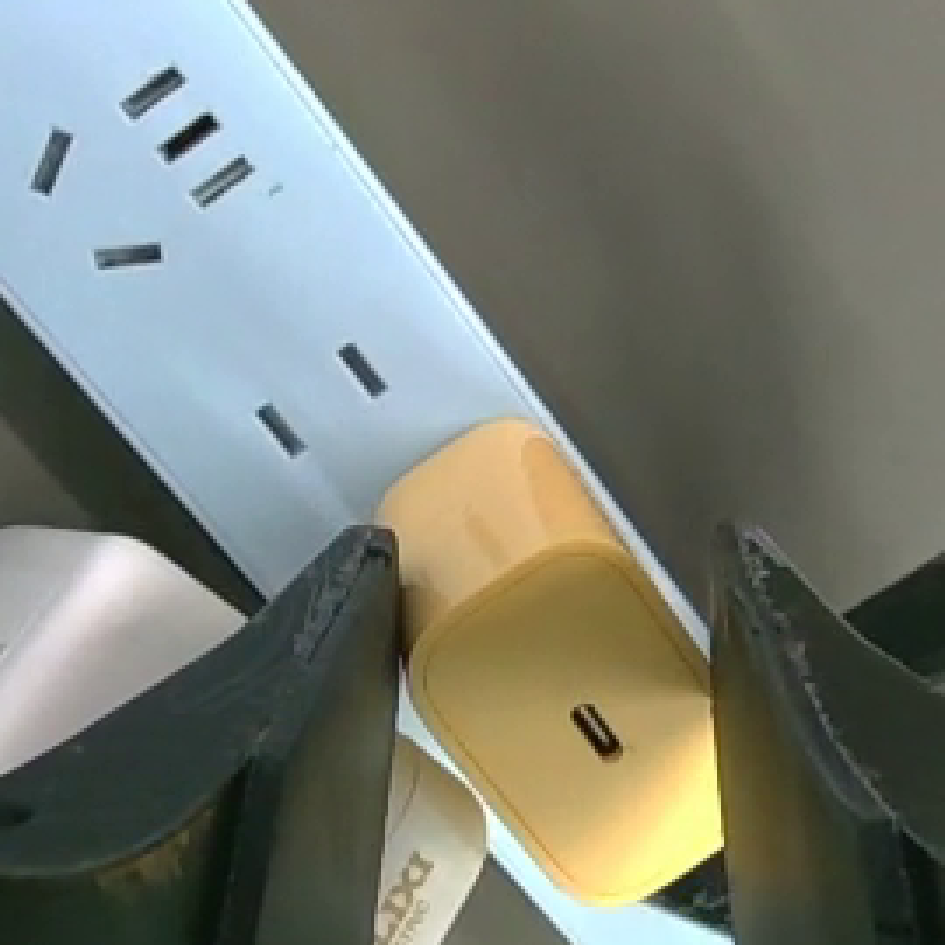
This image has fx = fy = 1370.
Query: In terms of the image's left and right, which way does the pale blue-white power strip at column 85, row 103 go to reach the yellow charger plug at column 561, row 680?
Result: right
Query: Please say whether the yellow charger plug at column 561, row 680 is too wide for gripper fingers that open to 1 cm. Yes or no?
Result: yes
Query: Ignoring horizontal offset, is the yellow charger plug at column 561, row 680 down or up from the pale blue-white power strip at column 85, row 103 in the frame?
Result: down
